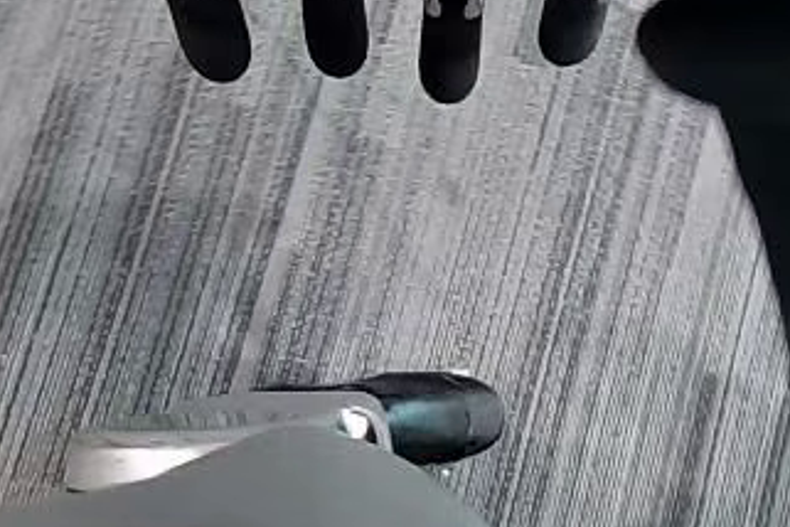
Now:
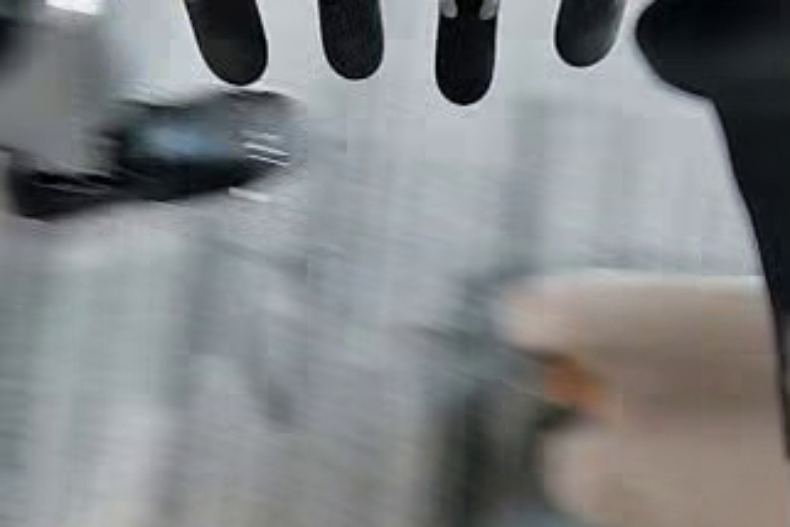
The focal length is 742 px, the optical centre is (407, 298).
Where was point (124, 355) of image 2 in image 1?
out of view
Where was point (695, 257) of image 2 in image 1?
out of view
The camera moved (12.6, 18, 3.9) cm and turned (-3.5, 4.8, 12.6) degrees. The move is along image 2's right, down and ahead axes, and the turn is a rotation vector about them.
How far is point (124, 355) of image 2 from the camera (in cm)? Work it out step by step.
Match in image 1: out of view, so can't triangulate
Estimated depth ≈ 52.9 cm
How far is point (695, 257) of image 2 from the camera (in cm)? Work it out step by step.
Match in image 1: out of view, so can't triangulate
Estimated depth ≈ 59.0 cm
